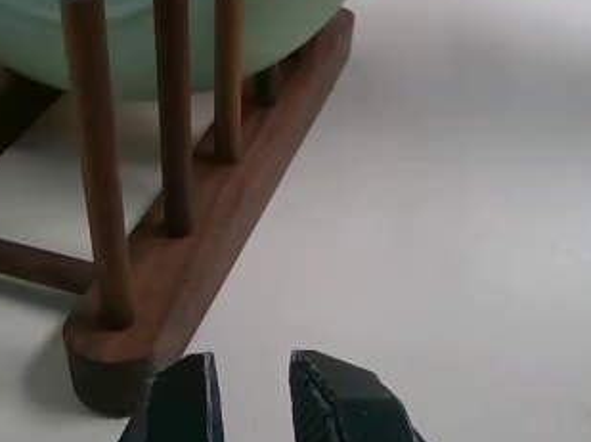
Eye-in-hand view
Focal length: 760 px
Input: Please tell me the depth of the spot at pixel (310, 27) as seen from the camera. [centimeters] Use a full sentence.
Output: From where the picture was taken, the spot at pixel (310, 27) is about 22cm away.
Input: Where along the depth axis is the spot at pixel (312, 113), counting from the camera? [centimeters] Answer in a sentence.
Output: The camera's distance to the spot at pixel (312, 113) comes out to 29cm.
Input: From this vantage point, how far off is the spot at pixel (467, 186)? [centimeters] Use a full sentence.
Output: The spot at pixel (467, 186) lies at roughly 26cm from the camera.
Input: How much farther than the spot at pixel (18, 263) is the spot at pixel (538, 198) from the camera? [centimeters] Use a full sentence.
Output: Subtracting the depth of the spot at pixel (18, 263) from that of the spot at pixel (538, 198) gives 6cm.
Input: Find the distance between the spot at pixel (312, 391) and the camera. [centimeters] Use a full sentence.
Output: The spot at pixel (312, 391) has a depth from the camera of 8cm.
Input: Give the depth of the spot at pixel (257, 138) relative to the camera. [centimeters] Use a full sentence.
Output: The distance from the camera to the spot at pixel (257, 138) is 25cm.
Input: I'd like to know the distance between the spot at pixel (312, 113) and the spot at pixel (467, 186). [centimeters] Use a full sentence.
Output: The estimated distance from the spot at pixel (467, 186) to the spot at pixel (312, 113) is 6cm.
